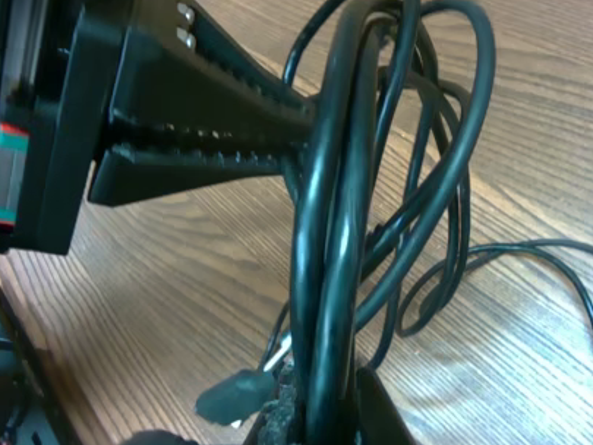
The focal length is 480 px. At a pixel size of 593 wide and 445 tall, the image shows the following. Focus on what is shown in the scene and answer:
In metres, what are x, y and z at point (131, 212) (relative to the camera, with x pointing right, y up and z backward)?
(-0.165, 0.010, -0.499)

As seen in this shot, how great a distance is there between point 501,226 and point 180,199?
299 millimetres

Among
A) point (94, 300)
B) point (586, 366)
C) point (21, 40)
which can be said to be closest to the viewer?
point (21, 40)

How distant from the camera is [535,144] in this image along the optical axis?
1.113 feet

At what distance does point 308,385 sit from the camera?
0.077m

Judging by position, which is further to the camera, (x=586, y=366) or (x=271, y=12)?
(x=271, y=12)

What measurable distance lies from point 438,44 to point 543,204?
183mm

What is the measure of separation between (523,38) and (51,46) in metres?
0.384

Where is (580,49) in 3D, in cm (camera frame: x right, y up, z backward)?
(22.6, 13.8, -35.3)

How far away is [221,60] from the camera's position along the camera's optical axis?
0.156m

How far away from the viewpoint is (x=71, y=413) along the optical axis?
1.409 feet

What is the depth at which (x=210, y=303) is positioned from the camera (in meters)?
0.411

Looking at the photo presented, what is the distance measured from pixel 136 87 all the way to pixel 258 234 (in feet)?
1.018

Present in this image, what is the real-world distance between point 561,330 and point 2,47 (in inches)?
12.16

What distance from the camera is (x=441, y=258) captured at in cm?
33.7

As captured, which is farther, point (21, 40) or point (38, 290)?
point (38, 290)

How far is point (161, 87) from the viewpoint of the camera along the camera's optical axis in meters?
0.114

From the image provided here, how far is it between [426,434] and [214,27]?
0.267 meters

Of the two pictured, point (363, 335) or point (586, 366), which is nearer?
point (586, 366)

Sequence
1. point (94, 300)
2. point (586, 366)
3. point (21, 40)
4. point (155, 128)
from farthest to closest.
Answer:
point (94, 300) → point (586, 366) → point (155, 128) → point (21, 40)

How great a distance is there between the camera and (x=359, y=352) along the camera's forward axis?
33.6cm

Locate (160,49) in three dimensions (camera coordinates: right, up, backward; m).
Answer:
(-0.030, 0.038, -0.107)

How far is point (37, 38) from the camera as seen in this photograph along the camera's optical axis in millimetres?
105
